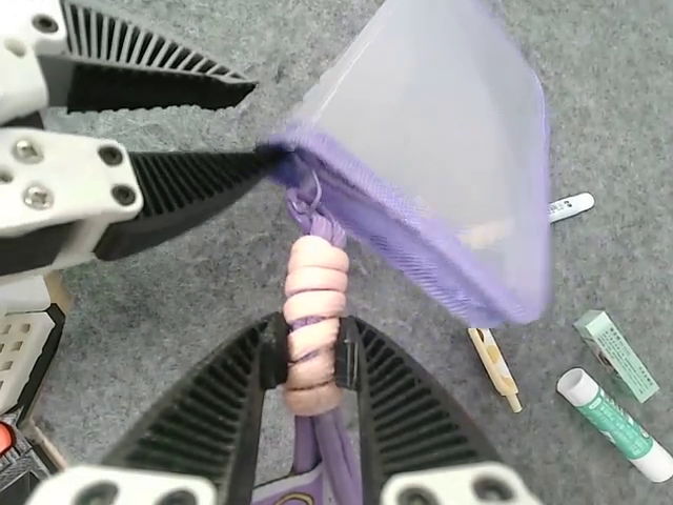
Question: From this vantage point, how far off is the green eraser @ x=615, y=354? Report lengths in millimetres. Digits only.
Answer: 292

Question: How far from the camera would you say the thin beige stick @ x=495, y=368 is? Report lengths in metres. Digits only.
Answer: 0.286

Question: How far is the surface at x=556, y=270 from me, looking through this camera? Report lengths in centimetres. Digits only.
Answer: 30.8

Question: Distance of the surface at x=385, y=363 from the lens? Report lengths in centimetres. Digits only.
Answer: 10.6

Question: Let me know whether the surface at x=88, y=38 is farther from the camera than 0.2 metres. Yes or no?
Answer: No.

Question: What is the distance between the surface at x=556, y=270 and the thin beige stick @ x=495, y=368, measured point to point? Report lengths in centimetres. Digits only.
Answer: 7.8

